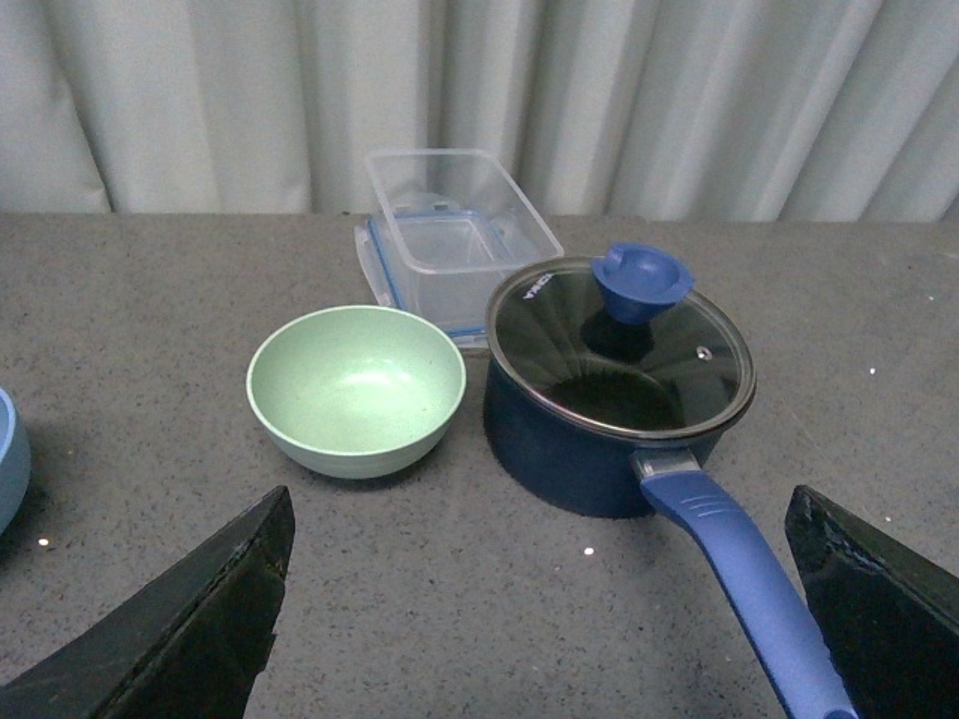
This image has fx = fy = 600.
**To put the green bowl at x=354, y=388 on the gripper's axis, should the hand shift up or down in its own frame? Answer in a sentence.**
For pointing at the green bowl at x=354, y=388, the required vertical shift in the gripper's frame is down.

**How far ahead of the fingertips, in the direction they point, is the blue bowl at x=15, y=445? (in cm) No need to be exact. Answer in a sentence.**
The blue bowl at x=15, y=445 lies ahead of the gripper tips, along the gripper axis, by 16 centimeters.

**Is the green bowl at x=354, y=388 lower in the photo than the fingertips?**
Nope.

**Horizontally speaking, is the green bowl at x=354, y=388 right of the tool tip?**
Nope.

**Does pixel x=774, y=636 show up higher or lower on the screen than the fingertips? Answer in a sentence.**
Pixel x=774, y=636 is lower in the frame.

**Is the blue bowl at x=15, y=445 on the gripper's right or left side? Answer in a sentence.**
With the gripper as reference, the blue bowl at x=15, y=445 sits to the left.

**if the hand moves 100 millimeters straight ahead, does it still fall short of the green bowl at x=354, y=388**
Yep.

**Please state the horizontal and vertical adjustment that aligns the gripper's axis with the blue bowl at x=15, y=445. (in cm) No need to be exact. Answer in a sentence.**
Aligning the claw with the blue bowl at x=15, y=445 in the end effector's frame takes 24 centimeters left and 11 centimeters down.

